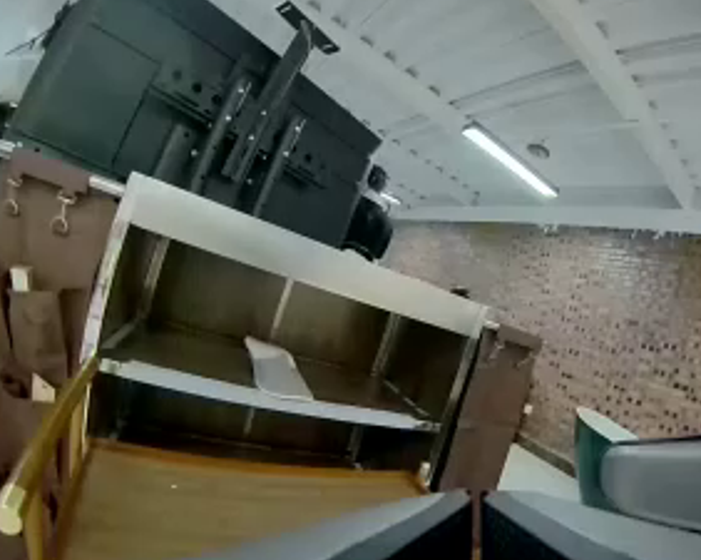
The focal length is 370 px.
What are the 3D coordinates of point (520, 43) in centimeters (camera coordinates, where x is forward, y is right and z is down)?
(228.6, 109.1, -174.1)

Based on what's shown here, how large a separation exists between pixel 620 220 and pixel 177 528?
166.70 inches

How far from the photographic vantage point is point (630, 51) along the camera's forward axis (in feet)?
5.691

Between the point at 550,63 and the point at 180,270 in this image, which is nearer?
the point at 180,270

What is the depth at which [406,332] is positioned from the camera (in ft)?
3.829

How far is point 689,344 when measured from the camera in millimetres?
2209

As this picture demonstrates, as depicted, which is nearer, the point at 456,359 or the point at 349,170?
the point at 456,359

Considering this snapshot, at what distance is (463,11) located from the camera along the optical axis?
2.253 m

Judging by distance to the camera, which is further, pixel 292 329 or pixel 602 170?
pixel 602 170

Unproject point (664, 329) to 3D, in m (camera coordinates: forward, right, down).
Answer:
(2.449, 2.669, 0.398)

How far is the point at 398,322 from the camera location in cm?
122.2

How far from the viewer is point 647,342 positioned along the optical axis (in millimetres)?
2552

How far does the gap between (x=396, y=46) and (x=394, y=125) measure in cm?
150.1

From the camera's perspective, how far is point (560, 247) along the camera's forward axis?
12.576 ft

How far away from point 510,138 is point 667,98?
1826 millimetres

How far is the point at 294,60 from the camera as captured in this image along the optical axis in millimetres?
1213

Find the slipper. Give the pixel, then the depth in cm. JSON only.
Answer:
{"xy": [274, 367], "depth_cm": 82.5}

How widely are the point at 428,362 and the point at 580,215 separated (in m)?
3.778
